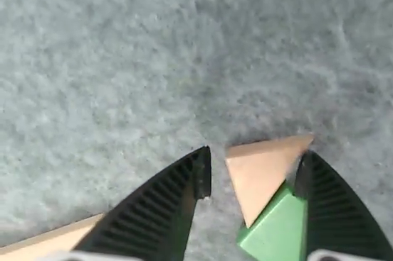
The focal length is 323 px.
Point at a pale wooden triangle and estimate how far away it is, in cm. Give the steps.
Position in the image: (265, 162)
Opposite edges: (234, 146), (281, 181)
Span in the image = sqrt((281 - 234)^2 + (181 - 146)^2) = 59 px
Physical span: about 2.4 cm
Depth = focal length * physical span / span in the image = 323 * 2.4 / 59 = 13.1 cm
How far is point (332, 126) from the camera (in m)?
0.127
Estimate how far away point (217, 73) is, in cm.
13.0
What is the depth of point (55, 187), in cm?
15.6
